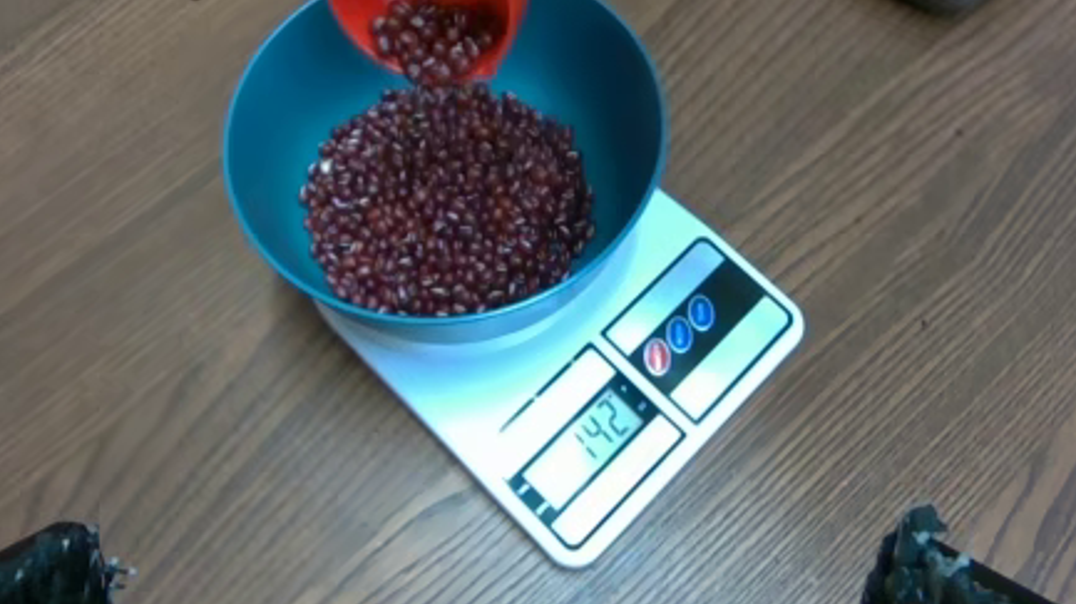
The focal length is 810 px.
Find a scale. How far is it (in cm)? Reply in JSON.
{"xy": [572, 406], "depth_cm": 33.6}
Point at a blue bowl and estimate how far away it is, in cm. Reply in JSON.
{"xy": [577, 70], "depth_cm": 35.2}
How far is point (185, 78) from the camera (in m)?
0.451
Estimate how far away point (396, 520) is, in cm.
33.9
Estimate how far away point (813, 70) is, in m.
0.427
